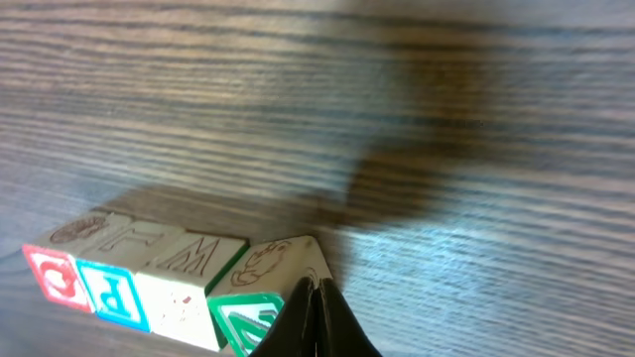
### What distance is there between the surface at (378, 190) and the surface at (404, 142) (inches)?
0.7 inches or so.

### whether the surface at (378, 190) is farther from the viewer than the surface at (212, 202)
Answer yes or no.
no

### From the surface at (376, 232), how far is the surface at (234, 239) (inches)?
Somewhere around 2.3 inches.

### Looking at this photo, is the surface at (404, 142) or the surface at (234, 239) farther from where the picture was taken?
The surface at (234, 239), it's more distant.

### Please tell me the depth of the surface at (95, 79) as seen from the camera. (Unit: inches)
4.8 inches from the camera.

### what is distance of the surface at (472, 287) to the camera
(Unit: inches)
Roughly 4.1 inches.

